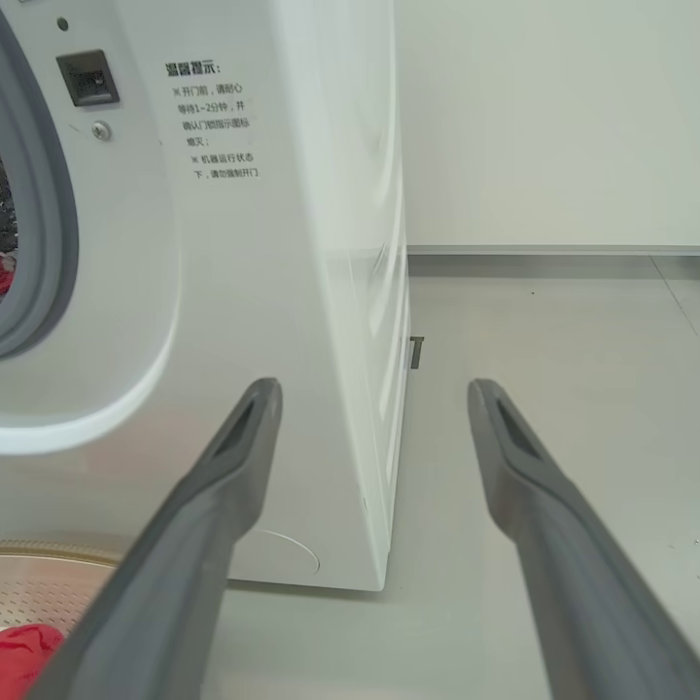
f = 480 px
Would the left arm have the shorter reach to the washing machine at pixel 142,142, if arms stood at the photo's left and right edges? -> Yes
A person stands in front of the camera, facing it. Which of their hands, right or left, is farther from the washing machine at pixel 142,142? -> Left
